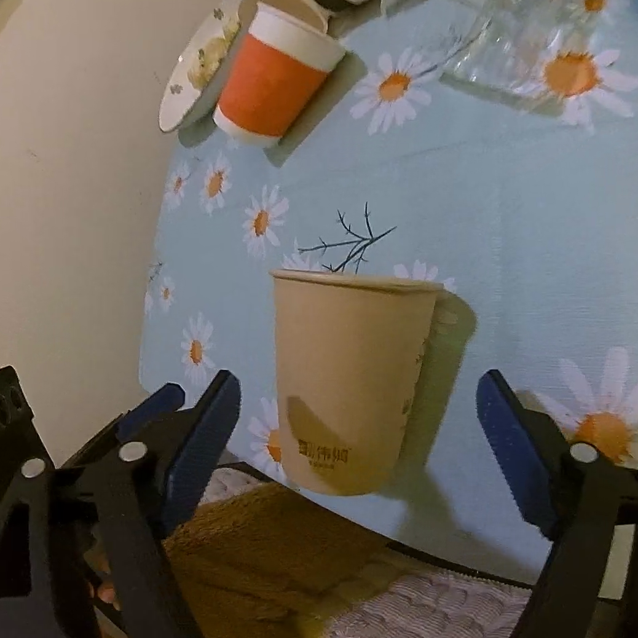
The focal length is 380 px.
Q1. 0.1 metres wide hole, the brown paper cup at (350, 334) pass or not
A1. Yep.

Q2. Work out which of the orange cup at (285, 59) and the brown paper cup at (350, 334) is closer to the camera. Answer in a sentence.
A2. Between the brown paper cup at (350, 334) and the orange cup at (285, 59), the nearer to the camera turns out to be the brown paper cup.

